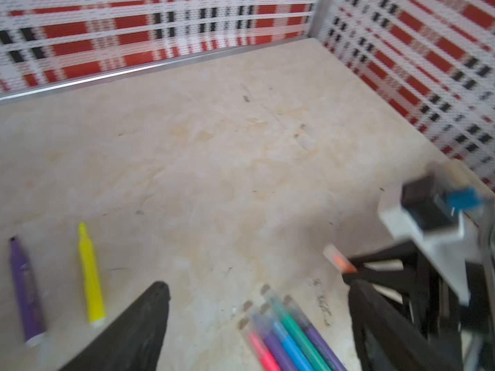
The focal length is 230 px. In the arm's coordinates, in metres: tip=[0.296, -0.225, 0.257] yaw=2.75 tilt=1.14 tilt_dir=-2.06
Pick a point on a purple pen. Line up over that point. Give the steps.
Purple pen: at (31, 311)
Going straight down, the gripper lands at: (218, 335)
Error right in the picture ~ -0.202 m
Error up in the picture ~ 0.018 m
Picture right, in the arm's axes = (cos(yaw), sin(yaw)) = (cos(2.75), sin(2.75)) = (-0.924, 0.382)
Picture up, in the arm's axes = (-sin(yaw), cos(yaw)) = (-0.382, -0.924)
Move = error right * picture right + error up * picture up = -0.202 * (-0.924, 0.382) + 0.018 * (-0.382, -0.924) = (0.180, -0.094) m
New position = tip + move = (0.296, -0.225) + (0.180, -0.094) = (0.476, -0.319) m
Distance to move = sqrt(0.180**2 + (-0.094)**2) = 0.203 m
Lined up already (within 0.02 m)? 0.203 >= 0.02, so no
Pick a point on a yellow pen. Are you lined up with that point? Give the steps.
Yellow pen: at (85, 246)
Going straight down, the gripper lands at: (218, 335)
Error right in the picture ~ -0.177 m
Error up in the picture ~ 0.086 m
Picture right, in the arm's axes = (cos(yaw), sin(yaw)) = (cos(2.75), sin(2.75)) = (-0.924, 0.382)
Picture up, in the arm's axes = (-sin(yaw), cos(yaw)) = (-0.382, -0.924)
Move = error right * picture right + error up * picture up = -0.177 * (-0.924, 0.382) + 0.086 * (-0.382, -0.924) = (0.131, -0.147) m
New position = tip + move = (0.296, -0.225) + (0.131, -0.147) = (0.427, -0.372) m
Distance to move = sqrt(0.131**2 + (-0.147)**2) = 0.197 m
Lined up (within 0.02 m)? 0.197 >= 0.02, so no
